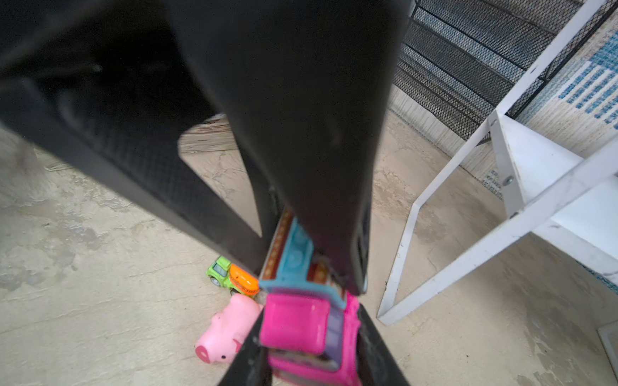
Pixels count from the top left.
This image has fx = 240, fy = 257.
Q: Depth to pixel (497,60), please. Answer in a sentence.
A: The depth is 18.6 inches.
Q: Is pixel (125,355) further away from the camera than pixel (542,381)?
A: No.
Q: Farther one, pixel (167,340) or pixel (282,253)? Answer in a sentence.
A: Pixel (167,340) is further away.
